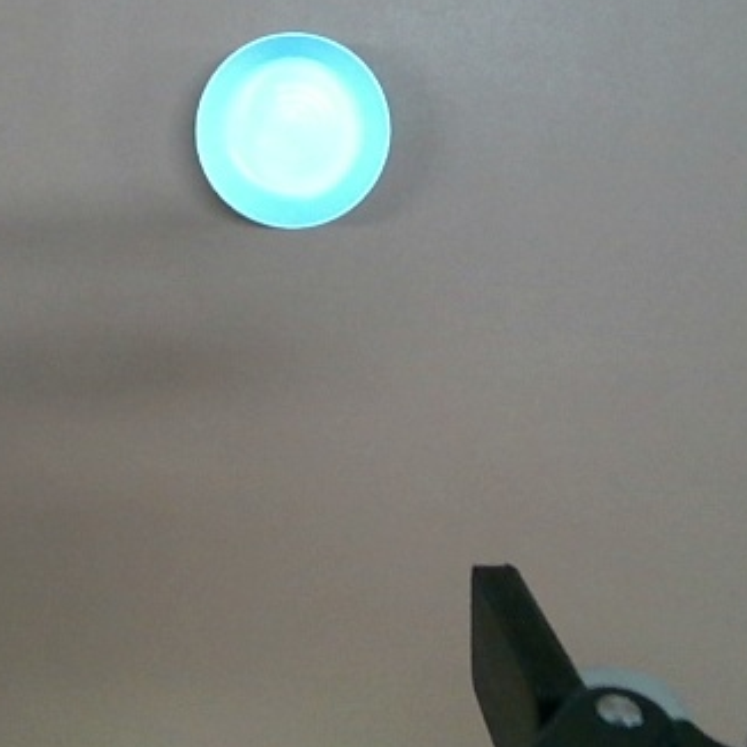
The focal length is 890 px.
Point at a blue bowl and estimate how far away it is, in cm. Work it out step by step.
Pixel: (292, 108)
Endpoints: (292, 33), (292, 227)
Size in pixels = 227 - 33 = 194 px
Actual size ≈ 12.5 cm
Depth = focal length * actual size / size in pixels = 890 * 12.5 / 194 = 57.3 cm
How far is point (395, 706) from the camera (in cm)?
65.7
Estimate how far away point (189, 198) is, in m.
0.604
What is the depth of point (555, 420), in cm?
62.0
